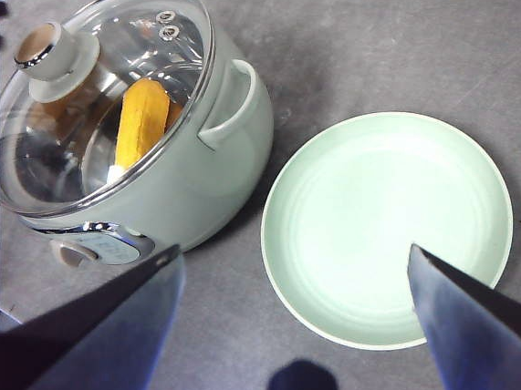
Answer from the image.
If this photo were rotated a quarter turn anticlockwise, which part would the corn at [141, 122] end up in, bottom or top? Bottom.
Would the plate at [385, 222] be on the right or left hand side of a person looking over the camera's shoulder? Right.
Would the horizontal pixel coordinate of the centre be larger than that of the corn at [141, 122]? Yes.
